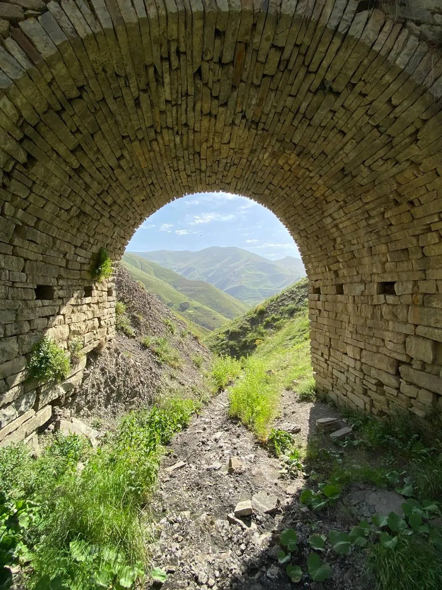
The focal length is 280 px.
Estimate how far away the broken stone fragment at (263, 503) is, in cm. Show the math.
Opposite edges: (251, 503), (278, 503)
Physical size ~ 34.5 cm
Apparent size = 278 - 251 = 27 px
Distance from the camera = focal length * physical size / apparent size = 280 * 34.5 / 27 = 357.8 cm
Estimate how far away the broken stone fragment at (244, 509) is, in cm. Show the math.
Opposite edges: (234, 510), (253, 510)
Physical size ~ 23.8 cm
Apparent size = 253 - 234 = 19 px
Distance from the camera = focal length * physical size / apparent size = 280 * 23.8 / 19 = 350.7 cm
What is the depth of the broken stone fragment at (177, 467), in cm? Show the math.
Opposite edges: (166, 471), (185, 462)
Physical size ~ 32.8 cm
Apparent size = sqrt((185 - 166)**2 + (471 - 462)**2) = 21 px
Distance from the camera = focal length * physical size / apparent size = 280 * 32.8 / 21 = 437.3 cm
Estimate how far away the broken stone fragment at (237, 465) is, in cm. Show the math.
Opposite edges: (227, 467), (245, 467)
Physical size ~ 27.5 cm
Apparent size = 245 - 227 = 18 px
Distance from the camera = focal length * physical size / apparent size = 280 * 27.5 / 18 = 427.8 cm
